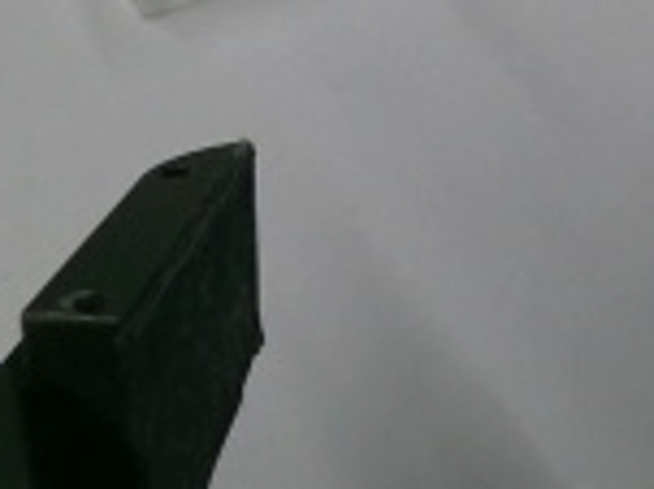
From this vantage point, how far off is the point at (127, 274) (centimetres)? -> 7.7 centimetres.
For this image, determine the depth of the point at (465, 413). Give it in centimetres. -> 14.9 centimetres.
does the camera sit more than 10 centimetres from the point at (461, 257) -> Yes.
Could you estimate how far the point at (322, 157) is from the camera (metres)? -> 0.176 metres.
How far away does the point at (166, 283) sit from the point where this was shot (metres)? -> 0.078 metres.
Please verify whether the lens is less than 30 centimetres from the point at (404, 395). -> Yes.
